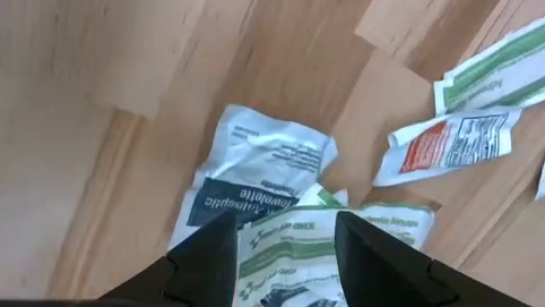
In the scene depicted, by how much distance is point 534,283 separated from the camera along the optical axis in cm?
23.6

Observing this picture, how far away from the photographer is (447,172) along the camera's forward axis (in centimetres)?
15.6

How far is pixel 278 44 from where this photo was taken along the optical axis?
106 millimetres

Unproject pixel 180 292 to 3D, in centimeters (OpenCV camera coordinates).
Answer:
(-1.6, 2.3, 6.0)

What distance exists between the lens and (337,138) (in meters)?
0.128

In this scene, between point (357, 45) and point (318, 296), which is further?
point (318, 296)

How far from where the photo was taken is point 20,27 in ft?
0.269

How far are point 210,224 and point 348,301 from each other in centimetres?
4.1

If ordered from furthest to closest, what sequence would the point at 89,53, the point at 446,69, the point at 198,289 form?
the point at 446,69, the point at 89,53, the point at 198,289

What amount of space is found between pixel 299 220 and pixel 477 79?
0.271ft

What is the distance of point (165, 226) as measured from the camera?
0.118 m

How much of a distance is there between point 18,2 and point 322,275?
12.8 centimetres

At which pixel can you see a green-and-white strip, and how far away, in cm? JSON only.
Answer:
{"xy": [291, 236], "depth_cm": 12.8}

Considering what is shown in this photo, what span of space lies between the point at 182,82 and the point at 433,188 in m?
0.115

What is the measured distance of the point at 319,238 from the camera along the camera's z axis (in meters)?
0.132

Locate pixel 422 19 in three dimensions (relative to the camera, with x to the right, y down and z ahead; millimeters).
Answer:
(47, -42, 119)

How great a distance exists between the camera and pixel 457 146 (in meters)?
0.146

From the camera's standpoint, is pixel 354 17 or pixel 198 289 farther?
pixel 354 17
